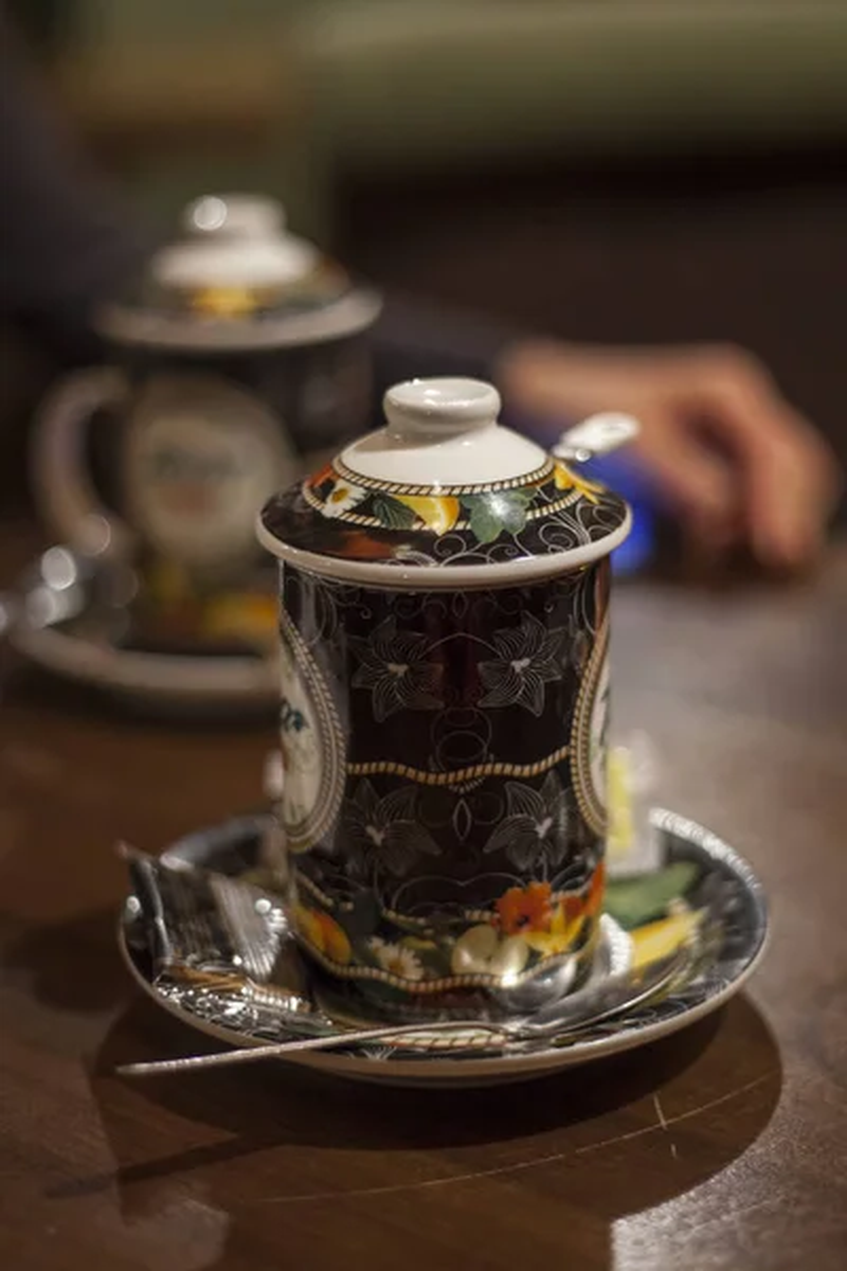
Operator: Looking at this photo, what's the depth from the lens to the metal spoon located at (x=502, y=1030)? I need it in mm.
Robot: The depth of the metal spoon located at (x=502, y=1030) is 580 millimetres.
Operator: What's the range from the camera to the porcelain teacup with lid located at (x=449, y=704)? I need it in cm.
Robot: Measured from the camera, the porcelain teacup with lid located at (x=449, y=704) is 56.6 centimetres away.
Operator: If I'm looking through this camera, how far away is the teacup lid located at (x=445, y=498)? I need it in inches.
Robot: The teacup lid located at (x=445, y=498) sits 22.4 inches from the camera.
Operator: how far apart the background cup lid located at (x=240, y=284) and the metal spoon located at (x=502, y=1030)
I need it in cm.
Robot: The distance from the background cup lid located at (x=240, y=284) to the metal spoon located at (x=502, y=1030) is 30.8 centimetres.
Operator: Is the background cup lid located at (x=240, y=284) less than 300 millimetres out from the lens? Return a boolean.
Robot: False
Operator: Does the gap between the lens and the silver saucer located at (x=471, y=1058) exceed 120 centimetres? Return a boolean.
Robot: False
